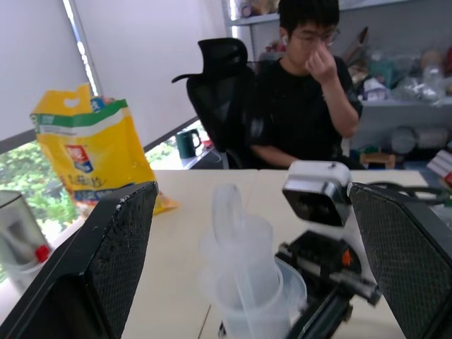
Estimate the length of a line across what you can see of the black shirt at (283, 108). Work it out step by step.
Real size ≈ 31.1 cm
Opposite edges: (250, 99), (331, 122)
Size in the image = sqrt((331 - 250)^2 + (122 - 99)^2) = 84 px
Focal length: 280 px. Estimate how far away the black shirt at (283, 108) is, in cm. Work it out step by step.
Distance = focal length * real size / size in the image = 280 * 31.1 / 84 = 103.7 cm
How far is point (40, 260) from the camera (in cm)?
38.6
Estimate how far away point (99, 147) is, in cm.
51.1
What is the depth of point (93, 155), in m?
0.512
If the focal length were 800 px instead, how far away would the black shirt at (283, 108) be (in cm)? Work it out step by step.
Distance = focal length * real size / size in the image = 800 * 31.1 / 84 = 296.2 cm
